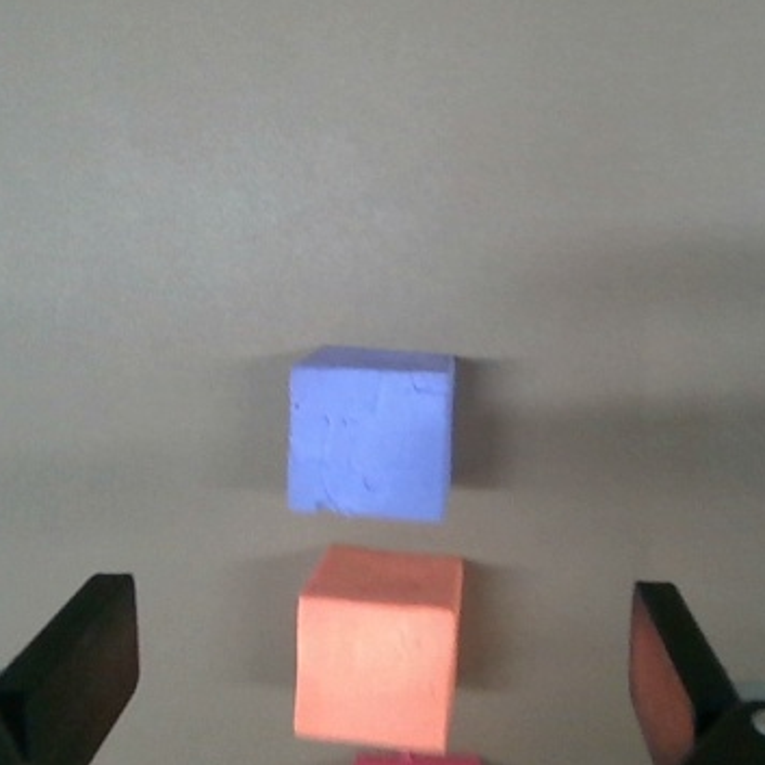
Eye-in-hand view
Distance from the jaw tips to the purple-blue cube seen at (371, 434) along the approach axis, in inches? approx. 6.4 inches
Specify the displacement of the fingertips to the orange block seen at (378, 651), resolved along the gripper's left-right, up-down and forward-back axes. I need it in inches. left by 0.6 inches / down by 3.5 inches / forward by 6.5 inches
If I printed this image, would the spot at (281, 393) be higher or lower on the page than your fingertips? higher
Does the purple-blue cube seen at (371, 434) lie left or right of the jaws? left
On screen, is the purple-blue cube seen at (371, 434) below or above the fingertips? above
